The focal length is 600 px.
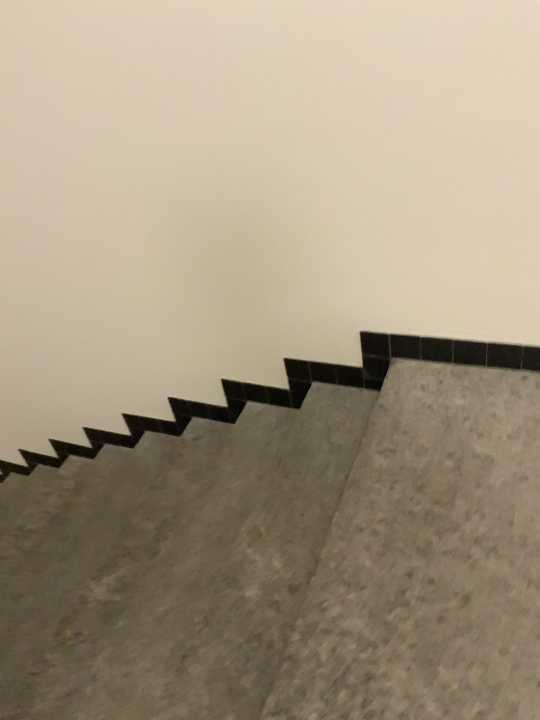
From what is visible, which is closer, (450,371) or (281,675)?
(281,675)

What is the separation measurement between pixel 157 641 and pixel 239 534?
1.18 ft

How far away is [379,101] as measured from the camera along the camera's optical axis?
1495 mm

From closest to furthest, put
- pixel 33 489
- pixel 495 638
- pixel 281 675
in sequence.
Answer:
1. pixel 495 638
2. pixel 281 675
3. pixel 33 489

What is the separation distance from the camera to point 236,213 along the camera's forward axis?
188 cm

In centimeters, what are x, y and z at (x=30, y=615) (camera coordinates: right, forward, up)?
(-86, 219, -96)

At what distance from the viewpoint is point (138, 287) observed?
2.25m

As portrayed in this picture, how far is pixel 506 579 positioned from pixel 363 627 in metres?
0.33

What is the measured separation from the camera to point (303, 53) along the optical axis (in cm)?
149

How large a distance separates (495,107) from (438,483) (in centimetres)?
93

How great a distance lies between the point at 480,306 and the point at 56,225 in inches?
59.5

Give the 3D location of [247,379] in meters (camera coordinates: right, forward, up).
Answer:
(-0.08, 2.35, -0.11)

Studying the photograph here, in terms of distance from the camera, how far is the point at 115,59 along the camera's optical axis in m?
1.69

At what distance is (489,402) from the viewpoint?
1.75m

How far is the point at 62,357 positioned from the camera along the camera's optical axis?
2.73 m

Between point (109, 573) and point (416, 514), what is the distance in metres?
1.15

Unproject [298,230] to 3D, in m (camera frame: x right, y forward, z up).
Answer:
(0.09, 1.83, 0.37)

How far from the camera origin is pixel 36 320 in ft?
8.62

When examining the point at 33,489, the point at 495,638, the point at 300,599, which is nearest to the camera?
the point at 495,638

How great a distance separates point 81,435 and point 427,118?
2.34m

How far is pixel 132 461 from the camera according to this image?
2.79 metres

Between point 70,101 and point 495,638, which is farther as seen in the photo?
point 70,101
